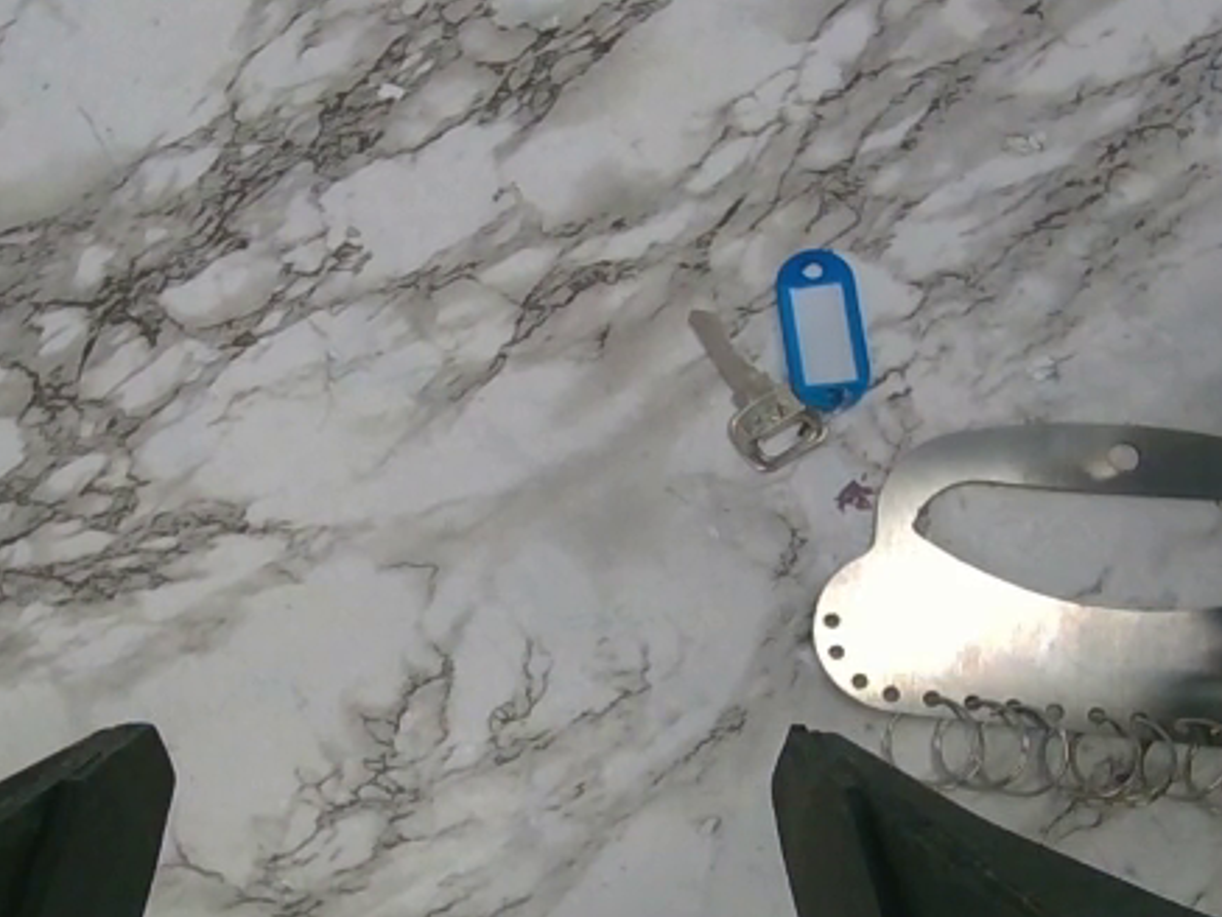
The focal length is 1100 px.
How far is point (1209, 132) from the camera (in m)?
0.30
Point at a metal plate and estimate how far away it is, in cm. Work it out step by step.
Location: (915, 622)
Opposite edges: (1107, 712), (1114, 427)
Apparent span = √((1114 − 1107)² + (712 − 427)²) = 285 px
True span ≈ 7.6 cm
Distance = focal length × true span ÷ apparent span = 1100 × 7.6 ÷ 285 = 29.3 cm
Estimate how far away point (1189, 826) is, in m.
0.27
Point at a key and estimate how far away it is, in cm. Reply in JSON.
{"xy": [767, 412], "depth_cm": 30.7}
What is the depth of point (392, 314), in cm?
33.4
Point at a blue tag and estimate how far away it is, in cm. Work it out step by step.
Location: (817, 286)
Opposite edges: (783, 337), (863, 324)
Apparent span = √((863 − 783)² + (337 − 324)²) = 81 px
True span ≈ 2.3 cm
Distance = focal length × true span ÷ apparent span = 1100 × 2.3 ÷ 81 = 31.2 cm
